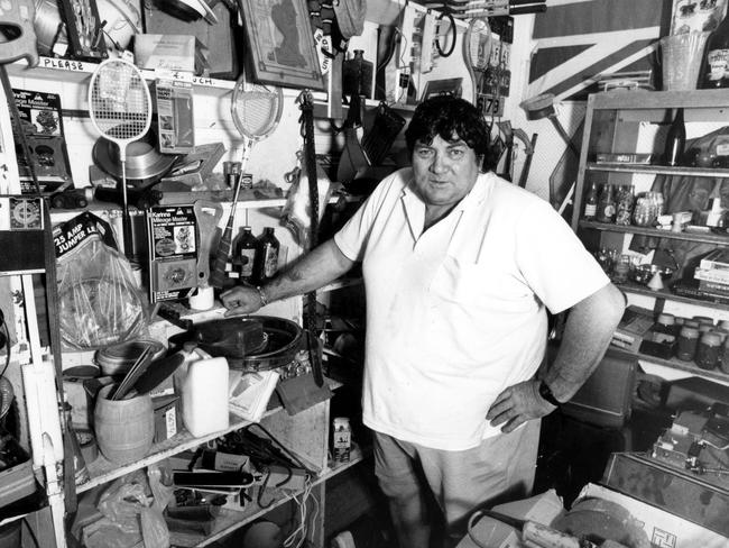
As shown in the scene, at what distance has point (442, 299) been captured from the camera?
187 centimetres

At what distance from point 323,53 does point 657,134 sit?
2.45 m

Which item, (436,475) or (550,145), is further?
(550,145)

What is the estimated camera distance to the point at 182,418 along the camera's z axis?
1975 mm

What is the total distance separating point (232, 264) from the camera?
2.26 metres

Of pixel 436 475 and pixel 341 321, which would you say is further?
pixel 341 321

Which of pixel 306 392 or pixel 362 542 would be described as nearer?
pixel 306 392

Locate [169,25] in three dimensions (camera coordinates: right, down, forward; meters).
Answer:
(-0.69, -0.88, 1.90)

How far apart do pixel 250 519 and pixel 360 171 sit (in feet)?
5.37

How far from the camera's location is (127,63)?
1613 mm

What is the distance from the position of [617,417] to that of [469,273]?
2.23 m

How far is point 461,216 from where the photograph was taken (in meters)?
1.89

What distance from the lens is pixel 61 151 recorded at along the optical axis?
5.74 ft

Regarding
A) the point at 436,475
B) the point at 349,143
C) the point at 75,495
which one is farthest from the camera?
the point at 349,143

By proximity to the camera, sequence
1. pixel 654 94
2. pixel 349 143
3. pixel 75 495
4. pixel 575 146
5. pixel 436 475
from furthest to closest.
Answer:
pixel 575 146
pixel 654 94
pixel 349 143
pixel 436 475
pixel 75 495

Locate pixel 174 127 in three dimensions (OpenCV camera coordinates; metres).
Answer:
(-0.64, -0.50, 1.83)

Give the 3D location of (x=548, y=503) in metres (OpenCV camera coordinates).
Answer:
(0.50, 0.62, 1.46)

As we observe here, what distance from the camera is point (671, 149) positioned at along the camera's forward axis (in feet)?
11.1

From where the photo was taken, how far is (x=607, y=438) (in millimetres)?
3383

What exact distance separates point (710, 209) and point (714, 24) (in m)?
1.08

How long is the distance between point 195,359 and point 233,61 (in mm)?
1113

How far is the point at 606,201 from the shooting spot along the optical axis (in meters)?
3.56

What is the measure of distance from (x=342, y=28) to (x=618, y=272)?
96.8 inches
